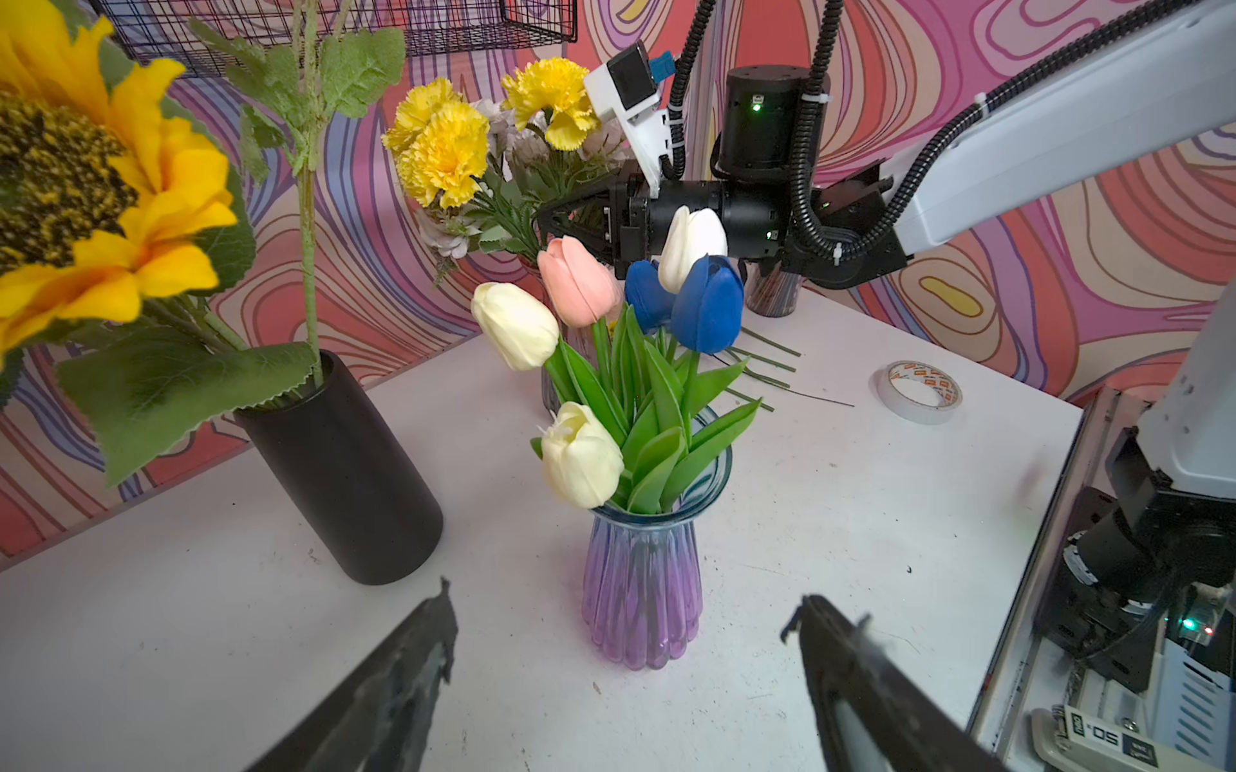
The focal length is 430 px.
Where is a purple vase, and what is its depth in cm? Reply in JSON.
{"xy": [641, 574], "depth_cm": 28.3}
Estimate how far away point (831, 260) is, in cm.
31.8
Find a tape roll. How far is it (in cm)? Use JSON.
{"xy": [903, 374], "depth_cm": 58.8}
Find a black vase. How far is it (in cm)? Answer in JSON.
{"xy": [328, 446], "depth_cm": 31.6}
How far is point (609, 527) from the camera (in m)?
0.276
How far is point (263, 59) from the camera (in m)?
0.240
